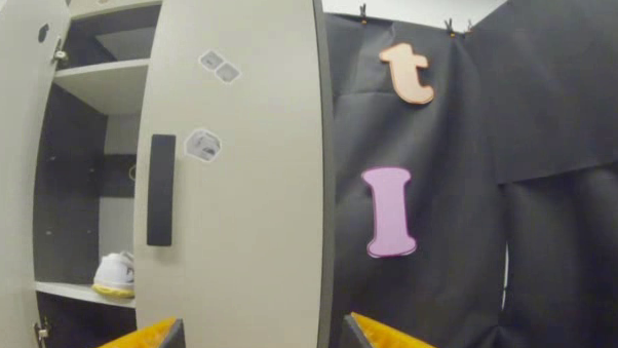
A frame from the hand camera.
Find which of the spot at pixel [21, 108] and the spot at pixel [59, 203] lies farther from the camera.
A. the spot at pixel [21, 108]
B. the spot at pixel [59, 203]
B
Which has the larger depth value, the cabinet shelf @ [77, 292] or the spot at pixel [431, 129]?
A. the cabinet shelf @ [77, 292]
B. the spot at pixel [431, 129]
B
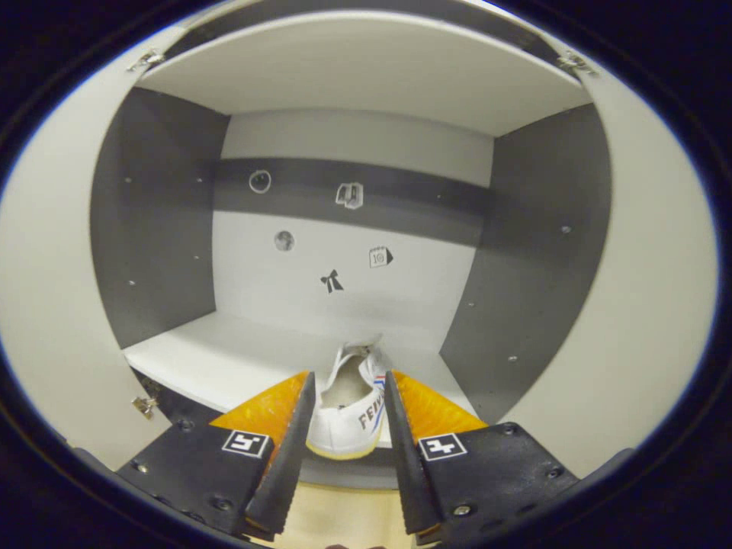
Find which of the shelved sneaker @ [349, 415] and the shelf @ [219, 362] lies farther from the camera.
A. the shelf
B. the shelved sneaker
A
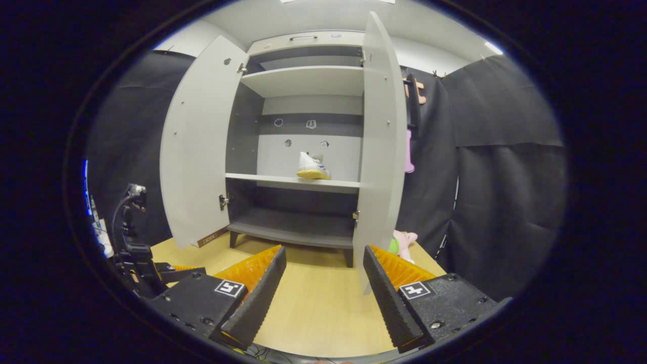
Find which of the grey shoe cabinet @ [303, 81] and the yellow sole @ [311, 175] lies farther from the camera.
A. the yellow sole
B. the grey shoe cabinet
B
